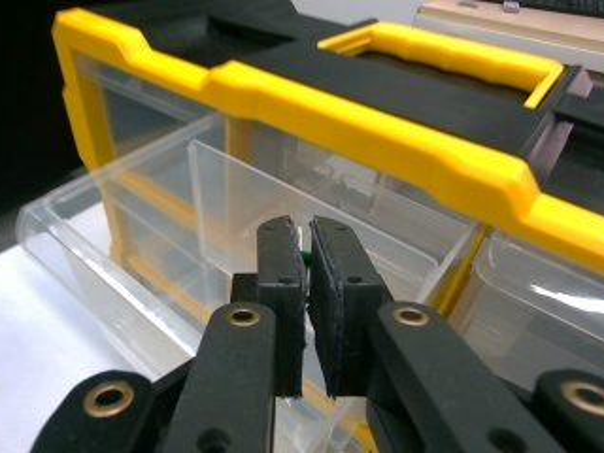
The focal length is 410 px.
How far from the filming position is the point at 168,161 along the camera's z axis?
0.571 ft

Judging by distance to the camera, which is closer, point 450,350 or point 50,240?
point 450,350

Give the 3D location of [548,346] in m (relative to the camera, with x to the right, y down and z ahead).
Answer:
(0.092, 0.045, 0.162)

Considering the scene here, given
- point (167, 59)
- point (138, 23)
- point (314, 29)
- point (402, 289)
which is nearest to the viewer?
point (402, 289)

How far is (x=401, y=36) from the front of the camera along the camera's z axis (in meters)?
0.25

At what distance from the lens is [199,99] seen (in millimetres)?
188

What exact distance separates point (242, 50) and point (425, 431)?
0.22m

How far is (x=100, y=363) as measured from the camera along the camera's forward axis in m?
0.40

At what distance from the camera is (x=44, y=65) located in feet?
4.11

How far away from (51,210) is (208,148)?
0.07 metres

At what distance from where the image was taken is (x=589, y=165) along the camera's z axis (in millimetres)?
162

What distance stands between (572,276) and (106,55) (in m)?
0.23

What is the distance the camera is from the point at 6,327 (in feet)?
1.35

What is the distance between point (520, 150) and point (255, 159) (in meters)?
0.12

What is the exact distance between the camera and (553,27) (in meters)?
1.16

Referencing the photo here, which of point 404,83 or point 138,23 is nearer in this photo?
point 404,83

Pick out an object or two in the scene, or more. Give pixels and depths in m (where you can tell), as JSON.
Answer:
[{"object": "open drawer", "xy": [150, 234]}, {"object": "yellow carry handle", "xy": [442, 51], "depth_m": 0.244}]

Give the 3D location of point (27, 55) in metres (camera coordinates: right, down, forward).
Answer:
(-0.850, -0.530, 1.191)
